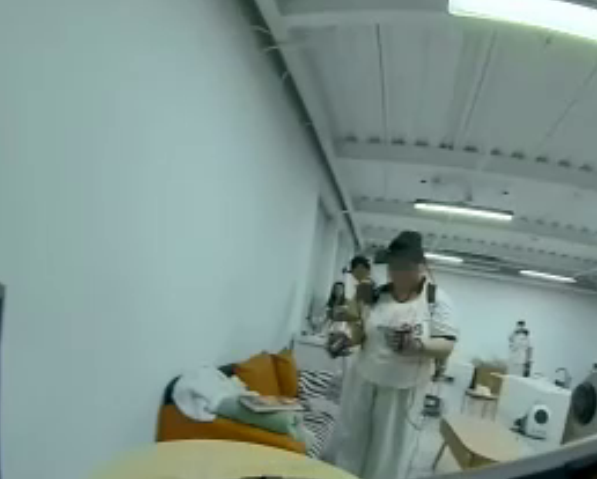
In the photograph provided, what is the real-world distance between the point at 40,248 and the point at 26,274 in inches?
3.19

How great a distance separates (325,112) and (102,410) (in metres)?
2.92

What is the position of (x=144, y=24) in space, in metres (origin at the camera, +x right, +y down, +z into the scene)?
(-0.528, -0.804, 1.140)

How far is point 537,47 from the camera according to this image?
195.9 centimetres

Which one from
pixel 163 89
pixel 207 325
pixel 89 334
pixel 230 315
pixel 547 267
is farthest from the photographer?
pixel 547 267

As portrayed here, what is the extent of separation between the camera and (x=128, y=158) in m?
1.14

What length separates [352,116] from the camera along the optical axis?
330.6 centimetres

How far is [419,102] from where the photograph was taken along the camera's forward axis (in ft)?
9.47

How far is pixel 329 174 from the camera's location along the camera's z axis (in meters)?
4.33

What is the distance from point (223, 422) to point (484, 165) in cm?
335.1

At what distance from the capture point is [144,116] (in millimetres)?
1201

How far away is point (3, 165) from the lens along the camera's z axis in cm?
68.7

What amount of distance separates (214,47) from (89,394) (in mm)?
1628

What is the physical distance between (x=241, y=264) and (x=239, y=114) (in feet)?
2.90

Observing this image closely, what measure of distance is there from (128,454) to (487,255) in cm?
512.1

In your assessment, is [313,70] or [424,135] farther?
[424,135]

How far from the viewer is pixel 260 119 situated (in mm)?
2244

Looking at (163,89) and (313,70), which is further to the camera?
(313,70)

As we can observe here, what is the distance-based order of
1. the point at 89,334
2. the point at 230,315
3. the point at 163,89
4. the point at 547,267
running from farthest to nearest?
the point at 547,267
the point at 230,315
the point at 163,89
the point at 89,334

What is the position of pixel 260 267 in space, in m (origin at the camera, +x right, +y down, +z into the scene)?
(-0.263, 0.190, 2.422)

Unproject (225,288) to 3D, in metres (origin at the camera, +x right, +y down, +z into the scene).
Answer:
(-0.412, 0.270, 1.938)

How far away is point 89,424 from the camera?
0.97 meters

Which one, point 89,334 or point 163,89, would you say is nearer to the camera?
point 89,334
